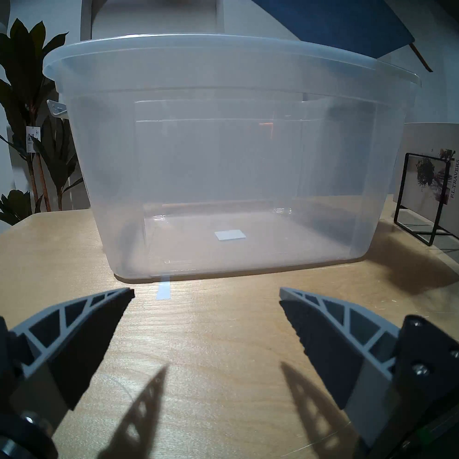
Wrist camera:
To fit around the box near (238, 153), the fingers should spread 0.233 m.
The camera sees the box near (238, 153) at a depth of 0.204 m.
